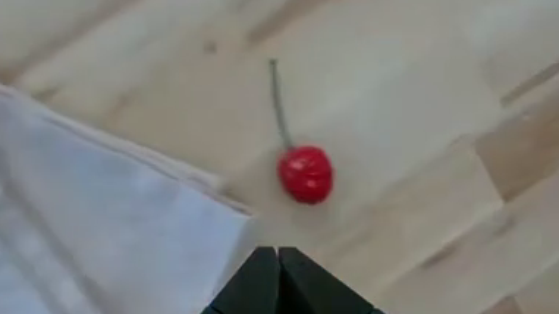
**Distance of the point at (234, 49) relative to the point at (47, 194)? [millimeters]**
105

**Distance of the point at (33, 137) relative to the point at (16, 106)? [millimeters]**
15

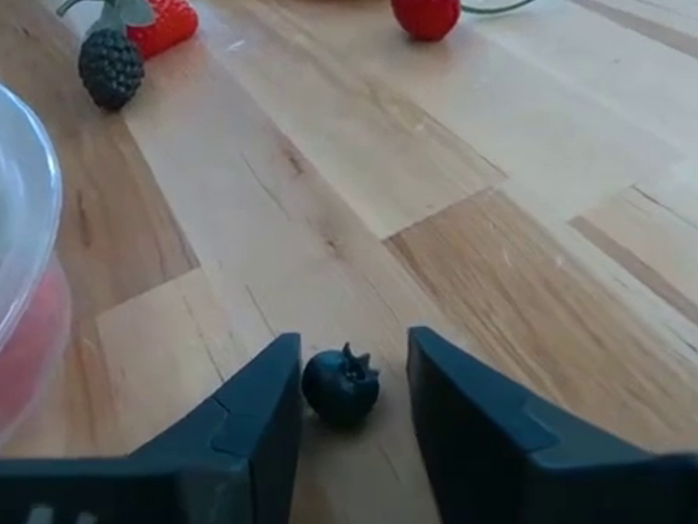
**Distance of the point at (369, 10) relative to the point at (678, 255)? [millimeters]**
166

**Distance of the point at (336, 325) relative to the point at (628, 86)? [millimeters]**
132

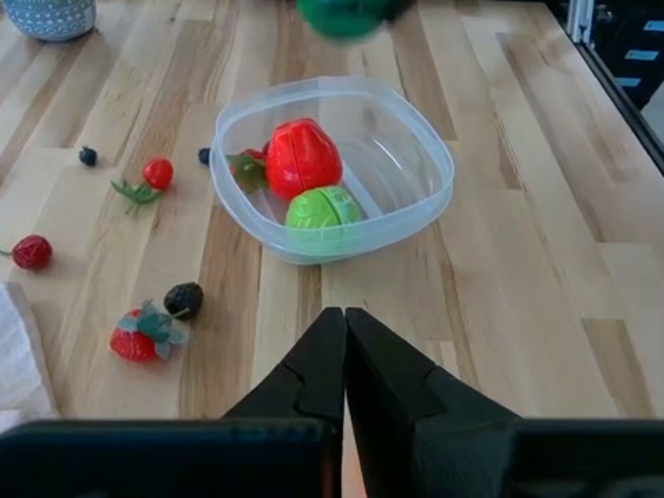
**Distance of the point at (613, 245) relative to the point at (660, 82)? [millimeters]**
577

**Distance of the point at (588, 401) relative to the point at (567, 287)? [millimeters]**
87

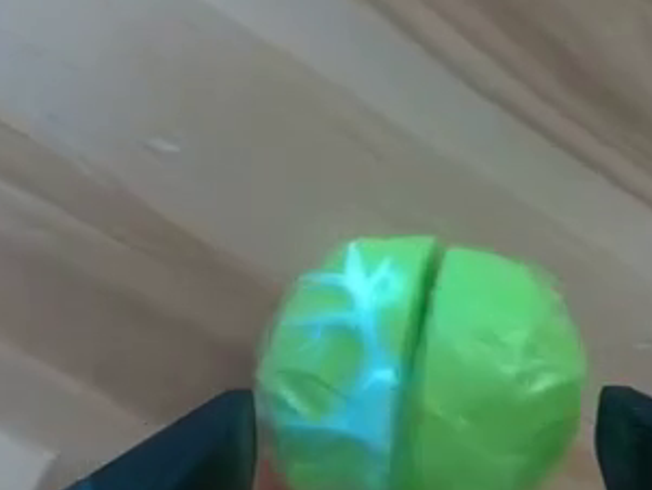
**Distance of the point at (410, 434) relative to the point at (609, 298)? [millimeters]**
71

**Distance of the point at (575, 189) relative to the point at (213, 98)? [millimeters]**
70

